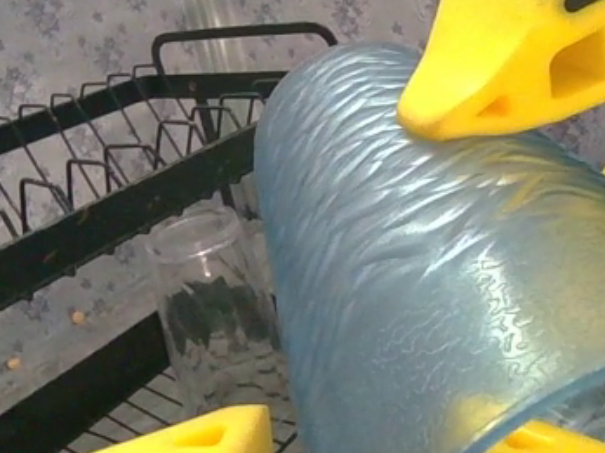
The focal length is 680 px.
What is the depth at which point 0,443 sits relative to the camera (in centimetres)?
46.5

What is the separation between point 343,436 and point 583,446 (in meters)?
0.032

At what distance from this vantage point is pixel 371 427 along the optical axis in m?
0.089

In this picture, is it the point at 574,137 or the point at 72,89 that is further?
the point at 72,89

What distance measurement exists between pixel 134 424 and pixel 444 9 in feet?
1.552

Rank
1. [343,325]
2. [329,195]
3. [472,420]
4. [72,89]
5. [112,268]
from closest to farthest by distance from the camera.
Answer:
[472,420] < [343,325] < [329,195] < [72,89] < [112,268]

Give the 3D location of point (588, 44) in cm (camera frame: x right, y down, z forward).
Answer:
(5.1, -3.3, 11.7)

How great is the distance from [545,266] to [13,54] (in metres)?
0.671

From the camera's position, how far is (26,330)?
70.3cm

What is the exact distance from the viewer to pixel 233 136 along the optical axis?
0.301 metres

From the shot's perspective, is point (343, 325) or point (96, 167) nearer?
point (343, 325)

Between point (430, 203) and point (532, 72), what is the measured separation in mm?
31

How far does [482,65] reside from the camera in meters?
0.119

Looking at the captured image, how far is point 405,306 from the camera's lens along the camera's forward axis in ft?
0.316

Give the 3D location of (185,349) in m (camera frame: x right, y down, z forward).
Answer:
(-0.074, 0.078, 0.447)

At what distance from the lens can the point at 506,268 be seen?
0.297 feet

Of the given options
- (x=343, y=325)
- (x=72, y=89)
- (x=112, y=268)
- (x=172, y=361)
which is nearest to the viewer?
(x=343, y=325)

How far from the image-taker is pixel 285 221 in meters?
0.144

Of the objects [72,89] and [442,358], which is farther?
[72,89]

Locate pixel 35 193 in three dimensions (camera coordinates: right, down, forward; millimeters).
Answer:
(-263, -33, 693)

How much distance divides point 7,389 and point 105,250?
16.83 inches

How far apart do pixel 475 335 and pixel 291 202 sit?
6.8 cm

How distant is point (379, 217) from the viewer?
0.114m
